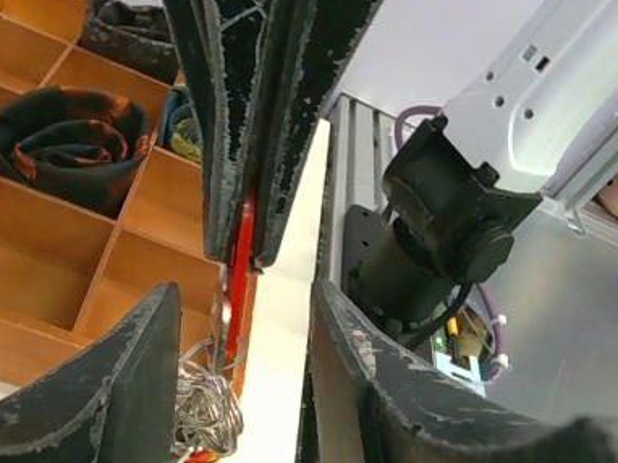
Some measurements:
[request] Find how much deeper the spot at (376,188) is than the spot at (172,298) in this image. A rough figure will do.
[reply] I'd say 473 millimeters.
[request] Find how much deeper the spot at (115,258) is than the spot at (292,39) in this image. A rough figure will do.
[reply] I'd say 255 millimeters.
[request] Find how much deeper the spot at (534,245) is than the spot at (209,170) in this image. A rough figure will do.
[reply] I'd say 536 millimeters.
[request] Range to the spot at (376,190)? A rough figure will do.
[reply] 601 millimeters.
